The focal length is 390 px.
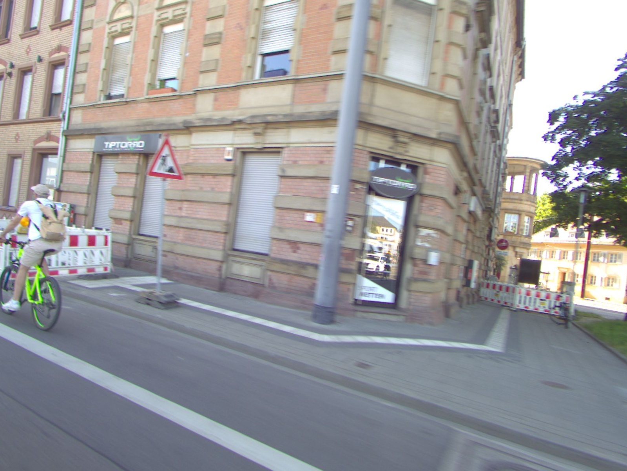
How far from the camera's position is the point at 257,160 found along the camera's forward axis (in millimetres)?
9382

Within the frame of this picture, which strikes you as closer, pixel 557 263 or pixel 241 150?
pixel 241 150

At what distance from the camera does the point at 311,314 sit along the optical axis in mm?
7749

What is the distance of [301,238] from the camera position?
27.0 feet

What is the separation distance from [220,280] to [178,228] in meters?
2.10

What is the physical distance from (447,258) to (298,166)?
427 cm

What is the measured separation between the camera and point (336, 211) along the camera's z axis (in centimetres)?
703

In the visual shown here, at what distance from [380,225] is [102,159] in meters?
12.7

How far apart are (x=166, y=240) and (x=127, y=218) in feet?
5.58

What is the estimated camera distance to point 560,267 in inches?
2413

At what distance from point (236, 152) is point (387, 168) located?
366 cm

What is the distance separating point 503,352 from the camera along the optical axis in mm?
7072

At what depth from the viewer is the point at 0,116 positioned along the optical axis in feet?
50.2

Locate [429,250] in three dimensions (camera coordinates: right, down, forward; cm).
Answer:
(252, 32, 858)

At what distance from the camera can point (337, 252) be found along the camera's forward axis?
23.0ft

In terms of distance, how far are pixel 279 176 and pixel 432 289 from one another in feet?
13.5

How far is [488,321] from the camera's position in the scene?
12.0 meters

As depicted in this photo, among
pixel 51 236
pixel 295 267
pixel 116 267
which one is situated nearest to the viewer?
pixel 51 236

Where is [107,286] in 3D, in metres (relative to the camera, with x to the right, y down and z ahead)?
(-4.40, 1.05, 8.00)

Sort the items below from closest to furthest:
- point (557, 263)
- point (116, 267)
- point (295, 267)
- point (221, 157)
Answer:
1. point (295, 267)
2. point (221, 157)
3. point (116, 267)
4. point (557, 263)

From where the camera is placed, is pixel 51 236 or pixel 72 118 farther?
pixel 72 118

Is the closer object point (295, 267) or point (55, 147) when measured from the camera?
point (295, 267)

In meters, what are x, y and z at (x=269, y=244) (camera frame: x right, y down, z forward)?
(-1.04, 0.20, 9.02)
